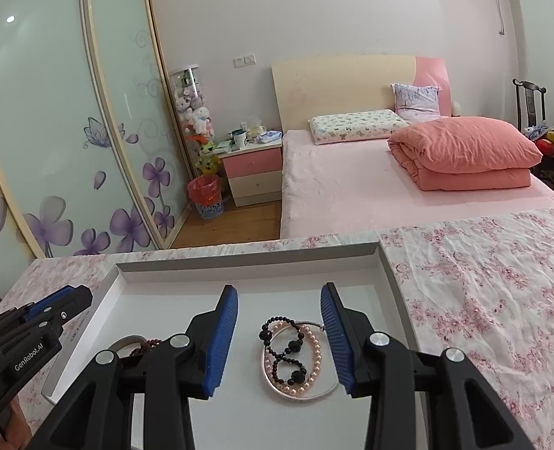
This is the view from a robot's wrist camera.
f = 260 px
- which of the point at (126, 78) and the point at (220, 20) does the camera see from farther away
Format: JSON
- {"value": "point at (220, 20)"}
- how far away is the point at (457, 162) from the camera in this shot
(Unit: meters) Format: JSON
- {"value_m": 0.82}
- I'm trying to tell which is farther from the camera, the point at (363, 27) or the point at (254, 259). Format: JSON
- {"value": "point at (363, 27)"}
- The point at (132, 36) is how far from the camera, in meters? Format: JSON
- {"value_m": 1.30}
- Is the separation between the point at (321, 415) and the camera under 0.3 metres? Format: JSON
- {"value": true}
